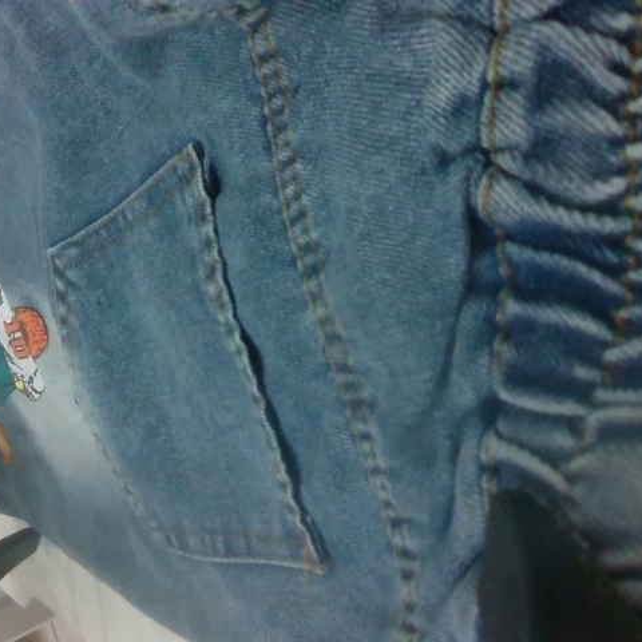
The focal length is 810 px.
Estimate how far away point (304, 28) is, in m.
0.159
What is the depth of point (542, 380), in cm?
13.0
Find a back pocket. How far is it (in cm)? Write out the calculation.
Position in the image: (170, 395)
Edges: (119, 206), (223, 560)
Size in pixels = √((223 − 119)² + (560 − 206)²) = 369 px
Physical size ≈ 11.7 cm
Distance from the camera = focal length × physical size / size in pixels = 810 × 11.7 / 369 = 25.7 cm
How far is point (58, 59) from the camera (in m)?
0.243
